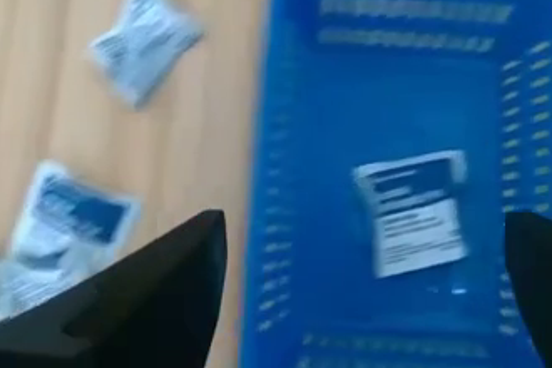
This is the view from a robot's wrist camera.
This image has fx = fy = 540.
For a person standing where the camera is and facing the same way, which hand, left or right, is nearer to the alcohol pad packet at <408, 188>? right
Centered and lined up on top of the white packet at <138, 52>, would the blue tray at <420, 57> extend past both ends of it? yes
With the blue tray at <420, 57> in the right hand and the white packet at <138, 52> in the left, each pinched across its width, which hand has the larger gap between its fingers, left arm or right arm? right arm
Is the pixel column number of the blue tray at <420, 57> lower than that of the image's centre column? no
